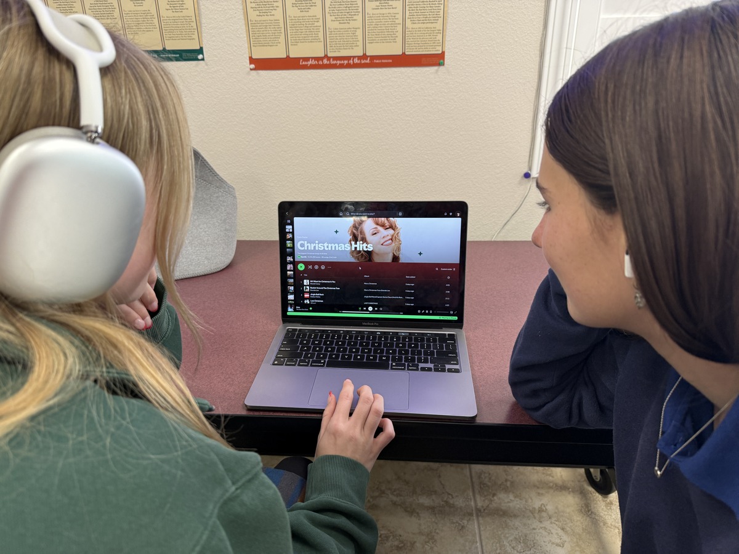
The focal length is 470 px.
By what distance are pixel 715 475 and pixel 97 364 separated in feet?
1.93

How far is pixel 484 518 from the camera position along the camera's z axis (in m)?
1.19

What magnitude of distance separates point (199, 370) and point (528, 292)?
68cm

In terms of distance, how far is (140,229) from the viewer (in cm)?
44

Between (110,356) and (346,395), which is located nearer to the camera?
(110,356)

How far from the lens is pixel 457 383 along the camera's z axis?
2.31 ft

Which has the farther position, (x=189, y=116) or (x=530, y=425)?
(x=189, y=116)

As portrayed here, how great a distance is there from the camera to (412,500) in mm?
1243

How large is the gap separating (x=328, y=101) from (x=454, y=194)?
1.39 ft

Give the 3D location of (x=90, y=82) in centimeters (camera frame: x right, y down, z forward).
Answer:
(-22, -15, 37)

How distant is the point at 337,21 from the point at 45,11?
0.88m

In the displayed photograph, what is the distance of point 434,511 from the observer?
121cm

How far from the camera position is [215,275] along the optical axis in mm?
1136

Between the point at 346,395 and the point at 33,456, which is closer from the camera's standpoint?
the point at 33,456

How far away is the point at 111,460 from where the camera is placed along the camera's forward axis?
331 millimetres

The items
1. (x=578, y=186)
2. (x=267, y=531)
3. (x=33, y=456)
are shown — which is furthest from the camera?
(x=578, y=186)

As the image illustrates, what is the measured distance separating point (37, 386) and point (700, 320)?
1.82 ft

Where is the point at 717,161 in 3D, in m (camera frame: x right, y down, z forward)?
(0.28, -0.09, 0.38)

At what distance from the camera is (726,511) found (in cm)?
48

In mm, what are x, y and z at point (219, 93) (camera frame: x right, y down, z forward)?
(-395, -485, 1234)

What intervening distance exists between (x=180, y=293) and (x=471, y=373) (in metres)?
0.66

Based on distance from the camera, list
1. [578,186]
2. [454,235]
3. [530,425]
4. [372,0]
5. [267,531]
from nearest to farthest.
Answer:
[267,531] < [578,186] < [530,425] < [454,235] < [372,0]

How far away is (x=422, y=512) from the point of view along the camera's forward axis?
121 cm
